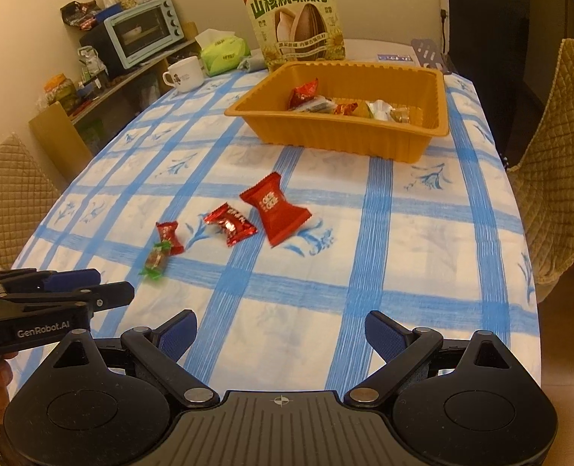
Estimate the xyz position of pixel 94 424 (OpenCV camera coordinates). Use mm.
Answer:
(-39, 38, 37)

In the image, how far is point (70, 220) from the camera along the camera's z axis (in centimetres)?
39.5

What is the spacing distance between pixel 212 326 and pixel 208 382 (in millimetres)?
49

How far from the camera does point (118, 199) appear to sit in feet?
1.266

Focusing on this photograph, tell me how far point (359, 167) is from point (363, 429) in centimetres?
30.8

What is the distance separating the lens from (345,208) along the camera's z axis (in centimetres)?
28.4

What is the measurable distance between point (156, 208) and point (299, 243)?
207 mm

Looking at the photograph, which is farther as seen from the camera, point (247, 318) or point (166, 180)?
point (166, 180)

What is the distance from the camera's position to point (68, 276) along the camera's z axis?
0.187 metres

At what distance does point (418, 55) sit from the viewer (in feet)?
1.330

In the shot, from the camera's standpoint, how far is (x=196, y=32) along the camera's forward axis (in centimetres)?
121.0

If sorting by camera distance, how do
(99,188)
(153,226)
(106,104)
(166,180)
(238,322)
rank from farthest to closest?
(106,104) → (99,188) → (166,180) → (153,226) → (238,322)

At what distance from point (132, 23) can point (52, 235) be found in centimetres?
118.8

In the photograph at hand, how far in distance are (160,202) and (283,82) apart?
27.9 cm

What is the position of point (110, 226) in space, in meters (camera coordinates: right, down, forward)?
(-0.253, -0.012, 0.349)

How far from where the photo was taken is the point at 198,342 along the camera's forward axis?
0.220m

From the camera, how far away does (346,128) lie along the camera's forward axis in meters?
0.299

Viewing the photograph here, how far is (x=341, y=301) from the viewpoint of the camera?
22.2 cm

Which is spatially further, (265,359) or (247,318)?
(247,318)

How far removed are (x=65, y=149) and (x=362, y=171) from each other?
1.160m

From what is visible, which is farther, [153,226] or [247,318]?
[153,226]

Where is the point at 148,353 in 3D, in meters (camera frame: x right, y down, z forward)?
(-0.041, 0.035, 0.070)

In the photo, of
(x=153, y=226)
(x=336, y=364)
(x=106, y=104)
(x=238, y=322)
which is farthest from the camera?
(x=106, y=104)
